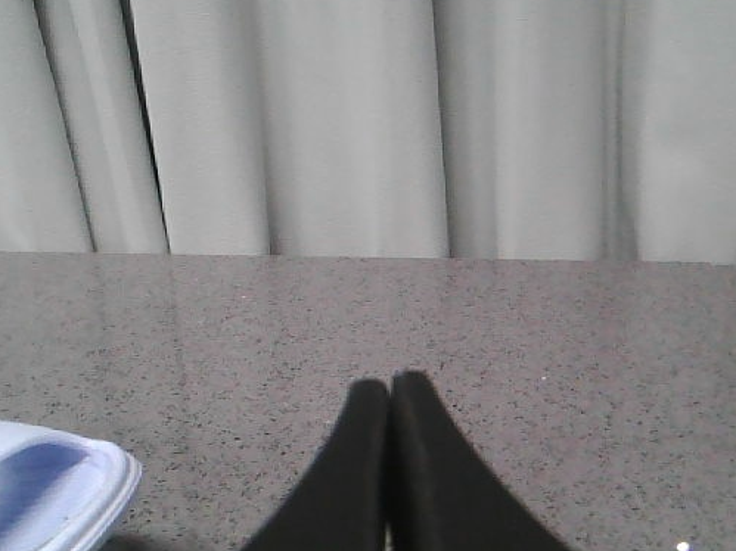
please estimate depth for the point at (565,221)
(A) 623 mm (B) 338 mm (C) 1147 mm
(A)
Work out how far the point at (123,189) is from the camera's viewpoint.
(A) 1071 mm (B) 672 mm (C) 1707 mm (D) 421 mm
(B)
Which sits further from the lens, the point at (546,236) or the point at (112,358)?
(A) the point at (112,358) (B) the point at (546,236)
(B)
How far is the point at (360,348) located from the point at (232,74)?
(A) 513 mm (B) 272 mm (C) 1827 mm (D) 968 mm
(B)
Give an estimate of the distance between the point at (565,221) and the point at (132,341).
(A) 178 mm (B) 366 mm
(B)
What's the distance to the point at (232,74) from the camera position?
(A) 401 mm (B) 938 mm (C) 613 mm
(C)
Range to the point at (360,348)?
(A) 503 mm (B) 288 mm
(A)
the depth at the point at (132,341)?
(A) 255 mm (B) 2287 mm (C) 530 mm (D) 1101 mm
(C)
